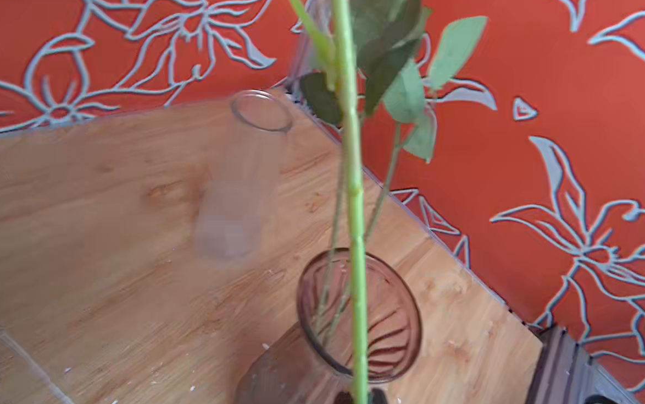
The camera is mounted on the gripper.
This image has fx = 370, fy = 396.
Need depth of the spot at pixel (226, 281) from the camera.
I'd estimate 482 millimetres.

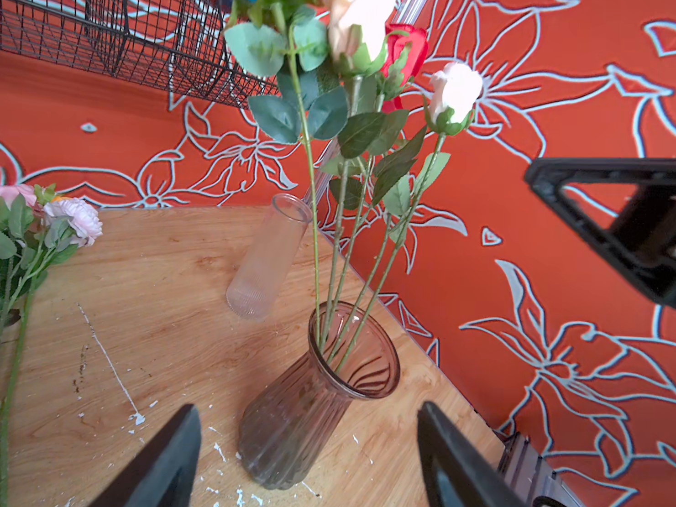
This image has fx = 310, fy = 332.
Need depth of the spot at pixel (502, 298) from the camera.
I'd estimate 679 millimetres.

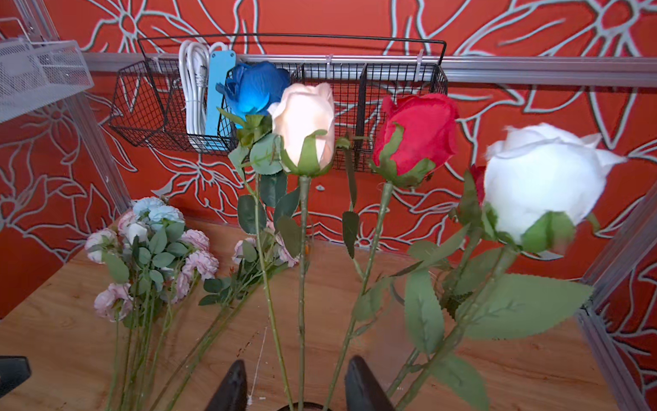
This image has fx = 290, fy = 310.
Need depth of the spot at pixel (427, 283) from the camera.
I'd estimate 201 millimetres.

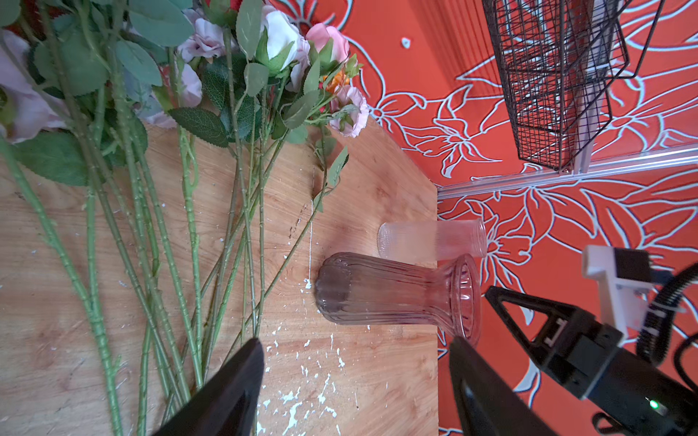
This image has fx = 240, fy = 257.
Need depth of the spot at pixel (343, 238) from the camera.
I'd estimate 443 millimetres.

